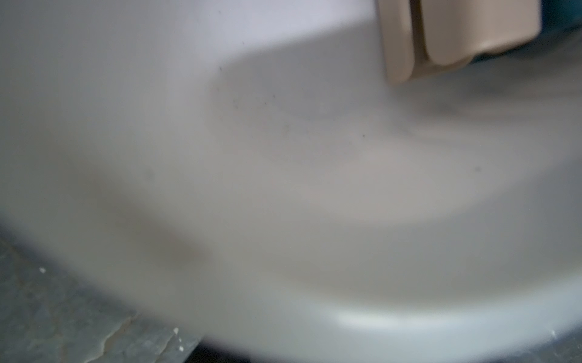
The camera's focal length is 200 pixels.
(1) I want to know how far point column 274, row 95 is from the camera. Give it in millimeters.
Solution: 82
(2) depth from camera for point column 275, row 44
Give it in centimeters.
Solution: 8
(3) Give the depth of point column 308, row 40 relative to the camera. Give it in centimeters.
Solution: 8
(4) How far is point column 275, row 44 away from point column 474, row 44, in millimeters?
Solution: 61
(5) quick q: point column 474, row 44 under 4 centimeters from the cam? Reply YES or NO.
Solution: NO
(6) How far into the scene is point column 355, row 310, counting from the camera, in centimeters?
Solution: 8
